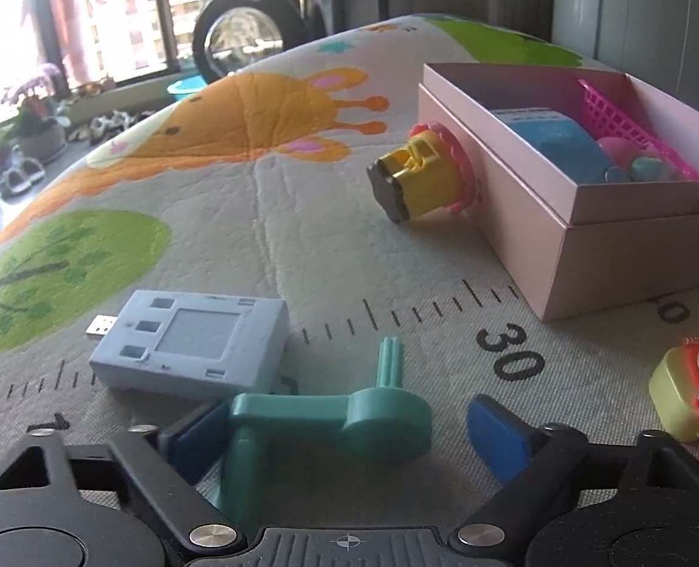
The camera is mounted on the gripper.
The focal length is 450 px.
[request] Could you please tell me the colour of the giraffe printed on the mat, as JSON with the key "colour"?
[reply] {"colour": "orange"}
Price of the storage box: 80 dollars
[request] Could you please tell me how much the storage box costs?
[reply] The storage box costs 80 dollars.
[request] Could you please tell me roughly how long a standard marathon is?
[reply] About 42.2 kilometres.
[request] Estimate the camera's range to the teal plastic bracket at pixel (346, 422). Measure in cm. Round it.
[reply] 12cm
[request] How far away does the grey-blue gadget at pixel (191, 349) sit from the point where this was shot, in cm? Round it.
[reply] 16cm
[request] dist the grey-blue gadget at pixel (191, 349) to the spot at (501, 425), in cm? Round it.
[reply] 11cm
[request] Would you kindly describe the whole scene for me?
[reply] A robot gripper is reaching over a padded mat printed with cartoon pictures and a ruler-like scale. A teal plastic part and a pale grey-blue device lie near the gripper, with an open box of colourful items and a yellow toy to the right. A bright window and some houseplants can be seen in the background.
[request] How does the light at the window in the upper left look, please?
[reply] Very bright and overexposed.
